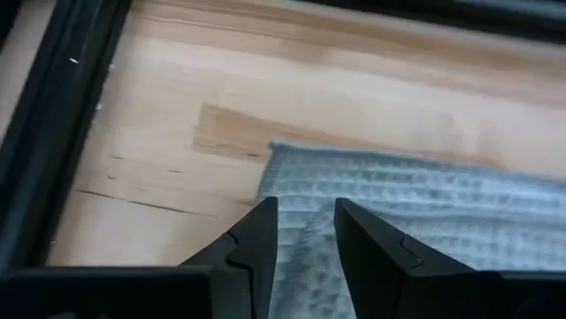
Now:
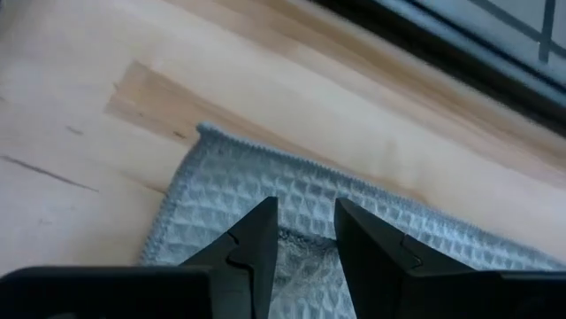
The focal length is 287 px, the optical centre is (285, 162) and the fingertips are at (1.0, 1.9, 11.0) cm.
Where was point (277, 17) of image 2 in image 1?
[309, 31]
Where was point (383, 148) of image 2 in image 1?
[440, 124]
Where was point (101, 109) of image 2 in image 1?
[188, 148]
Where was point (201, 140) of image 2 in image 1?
[274, 155]
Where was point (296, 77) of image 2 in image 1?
[339, 80]
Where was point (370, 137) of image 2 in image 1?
[424, 117]
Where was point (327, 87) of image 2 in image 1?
[370, 81]
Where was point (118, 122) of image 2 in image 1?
[203, 156]
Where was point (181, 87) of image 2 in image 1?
[246, 115]
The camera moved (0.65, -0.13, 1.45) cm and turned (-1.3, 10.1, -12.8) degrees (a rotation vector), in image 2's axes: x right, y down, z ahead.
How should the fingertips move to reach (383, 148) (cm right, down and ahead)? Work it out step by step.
In image 1: (440, 124)
Lens distortion: small
Without the rotation = (440, 124) rotated by (1.3, -10.1, 12.8) degrees = (385, 148)
Shift in x = 385 - 383 = 2 px, too small to triangulate
Depth by eye ≈ 14.6 cm
Right of the camera = (x - centre x) · depth / focal length = (383 - 285) · 14.6 / 287 = 5.0 cm
Down from the camera = (y - centre y) · depth / focal length = (148 - 162) · 14.6 / 287 = -0.7 cm
From the fingertips = (right, down, depth) - fingertips = (5.0, -0.7, 14.6) - (1.0, 1.9, 11.0) = (4.0, -2.6, 3.6) cm
Between the fingers? no
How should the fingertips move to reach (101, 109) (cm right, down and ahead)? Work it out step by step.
In image 1: (188, 148)
Lens distortion: small, but the shift is too small to rely on once the turn is undone
Depth by eye ≈ 11.4 cm
Right of the camera = (x - centre x) · depth / focal length = (101 - 285) · 11.4 / 287 = -7.3 cm
Down from the camera = (y - centre y) · depth / focal length = (109 - 162) · 11.4 / 287 = -2.1 cm
From the fingertips = (right, down, depth) - fingertips = (-7.3, -2.1, 11.4) - (1.0, 1.9, 11.0) = (-8.3, -4.0, 0.4) cm
Between the fingers? no
